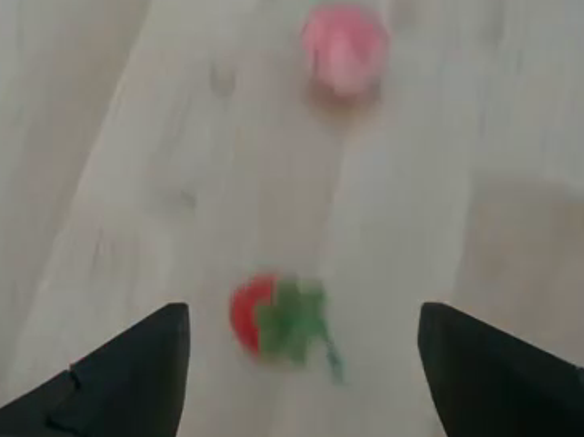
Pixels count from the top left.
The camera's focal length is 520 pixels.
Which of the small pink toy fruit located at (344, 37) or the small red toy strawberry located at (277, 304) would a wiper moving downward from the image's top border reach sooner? the small pink toy fruit
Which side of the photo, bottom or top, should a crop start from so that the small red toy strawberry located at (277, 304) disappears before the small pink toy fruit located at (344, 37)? bottom
